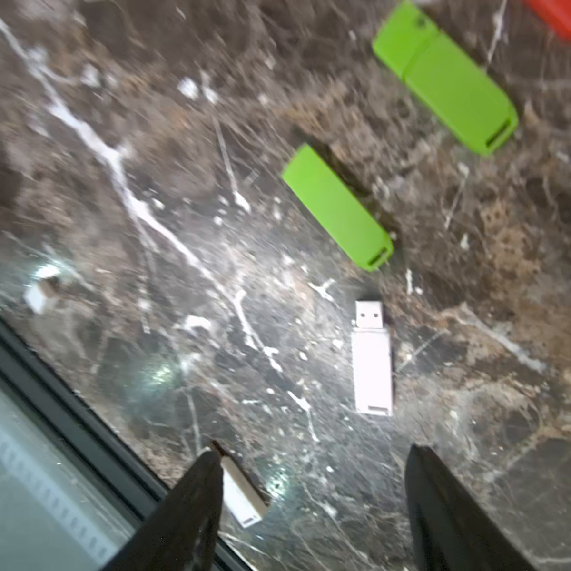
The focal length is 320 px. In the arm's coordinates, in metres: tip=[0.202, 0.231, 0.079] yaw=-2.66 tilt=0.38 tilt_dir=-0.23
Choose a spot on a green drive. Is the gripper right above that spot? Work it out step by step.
Green drive: pixel (337, 207)
Where the gripper would land: (357, 367)
Gap right in the picture ≈ -0.009 m
Gap up in the picture ≈ 0.070 m
Picture right, in the arm's axes = (cos(yaw), sin(yaw)) = (cos(-2.66), sin(-2.66)) = (-0.886, -0.463)
Picture up, in the arm's axes = (-sin(yaw), cos(yaw)) = (0.463, -0.886)
Move = gap right · picture right + gap up · picture up = -0.009 · (-0.886, -0.463) + 0.070 · (0.463, -0.886) = (0.040, -0.058) m
New position = tip + move = (0.202, 0.231) + (0.040, -0.058) = (0.242, 0.173) m
Length of the move = √(0.040² + (-0.058)²) = 0.070 m
Lined up (within 0.02 m)? 0.070 ≥ 0.02, so no
